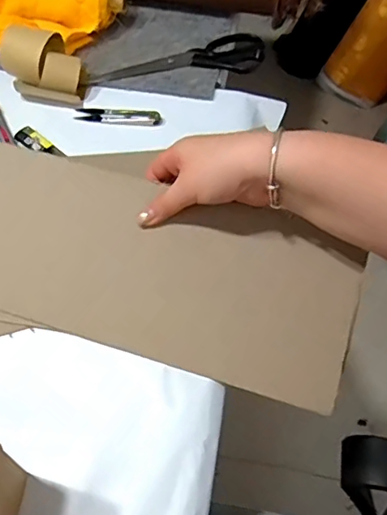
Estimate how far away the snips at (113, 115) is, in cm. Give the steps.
Edge pixels: (73, 117), (163, 120)
Physical span across the line of sight ~ 10.7 cm
Span in the image = sqrt((163 - 73)**2 + (120 - 117)**2) = 90 px
Focal length ~ 520 px
Depth = focal length * physical span / span in the image = 520 * 10.7 / 90 = 61.8 cm
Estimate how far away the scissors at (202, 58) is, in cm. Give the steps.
Edge pixels: (88, 76), (260, 63)
Physical span across the line of sight ~ 22.0 cm
Span in the image = sqrt((260 - 88)**2 + (76 - 63)**2) = 172 px
Depth = focal length * physical span / span in the image = 520 * 22.0 / 172 = 66.5 cm
